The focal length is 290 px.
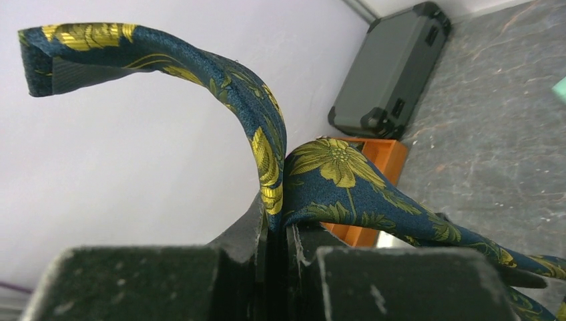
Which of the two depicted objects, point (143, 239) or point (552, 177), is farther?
point (143, 239)

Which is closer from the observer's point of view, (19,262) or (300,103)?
(19,262)

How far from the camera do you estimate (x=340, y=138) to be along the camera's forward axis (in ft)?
2.70

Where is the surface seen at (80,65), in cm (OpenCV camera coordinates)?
(-6.9, -3.3, 9.7)

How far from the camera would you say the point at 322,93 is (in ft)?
2.76

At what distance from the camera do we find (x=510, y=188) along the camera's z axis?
0.46m

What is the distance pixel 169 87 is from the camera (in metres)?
0.66

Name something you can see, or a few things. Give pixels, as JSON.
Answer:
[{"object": "navy tie", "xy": [334, 174]}]

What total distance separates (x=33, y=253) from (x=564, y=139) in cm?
98.4

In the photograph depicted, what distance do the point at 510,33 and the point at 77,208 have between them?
3.168ft

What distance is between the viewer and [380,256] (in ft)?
0.11

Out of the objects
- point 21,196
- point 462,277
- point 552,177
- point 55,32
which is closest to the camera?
point 462,277

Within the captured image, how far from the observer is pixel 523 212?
436 mm

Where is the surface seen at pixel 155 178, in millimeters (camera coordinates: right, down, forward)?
(-295, 41, 676)

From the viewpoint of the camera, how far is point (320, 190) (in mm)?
113

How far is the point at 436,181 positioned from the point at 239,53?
1.759ft

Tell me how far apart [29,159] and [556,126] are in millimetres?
943

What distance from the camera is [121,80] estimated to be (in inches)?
24.27
